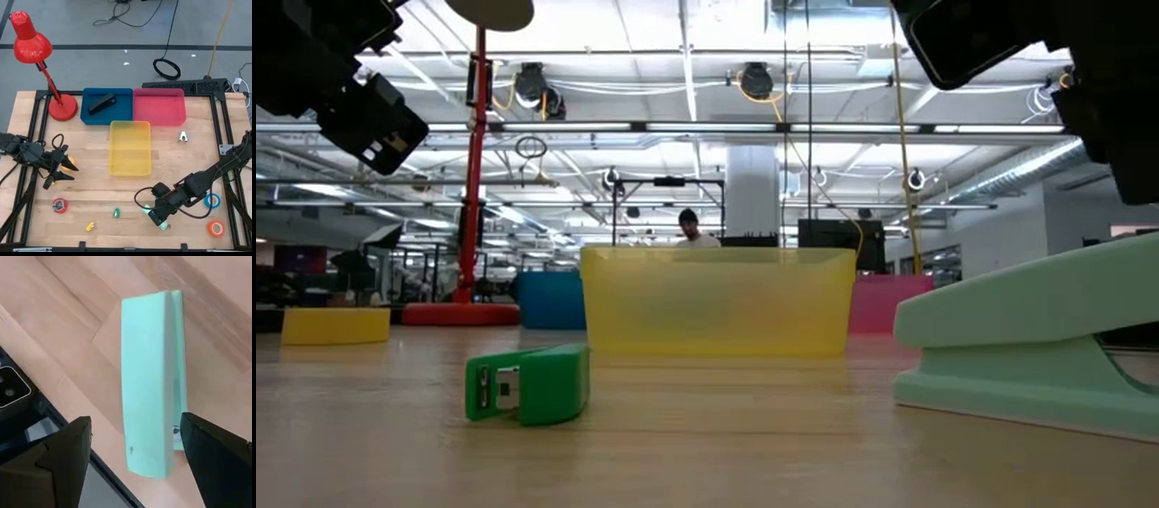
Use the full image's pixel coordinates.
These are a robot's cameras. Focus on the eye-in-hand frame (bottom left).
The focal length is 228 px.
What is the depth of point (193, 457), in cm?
9.2
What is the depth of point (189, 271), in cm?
14.4
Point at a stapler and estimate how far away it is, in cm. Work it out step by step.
Pixel: (153, 378)
Opposite edges: (151, 293), (156, 478)
Size in the image = √((156 - 151)² + (478 - 293)²) = 185 px
Real size ≈ 10.9 cm
Depth = focal length · real size / size in the image = 228 · 10.9 / 185 = 13.4 cm
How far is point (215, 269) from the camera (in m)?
0.14
